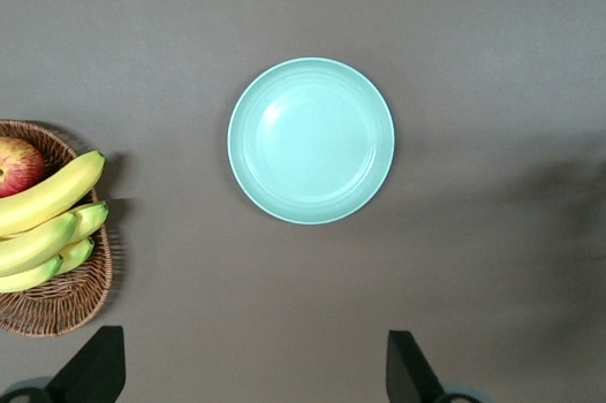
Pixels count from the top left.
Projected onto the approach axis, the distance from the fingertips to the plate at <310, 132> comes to 15 inches.
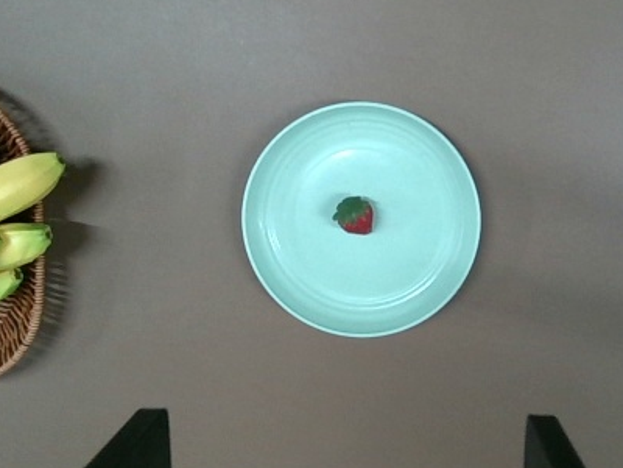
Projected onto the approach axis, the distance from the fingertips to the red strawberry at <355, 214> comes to 13 inches.
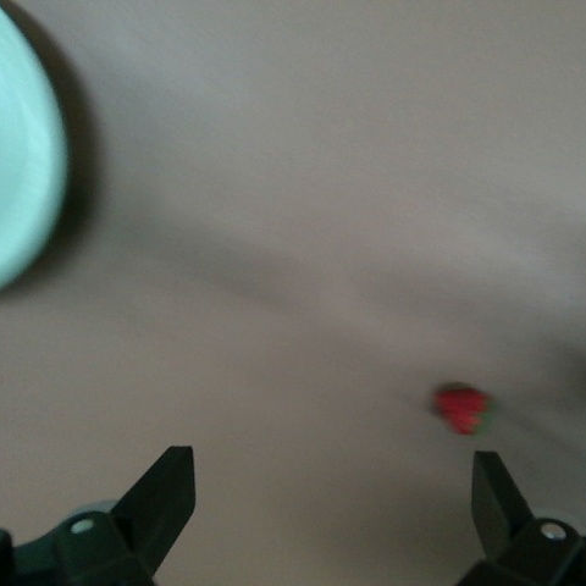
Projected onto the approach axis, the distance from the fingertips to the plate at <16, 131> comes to 5 inches.
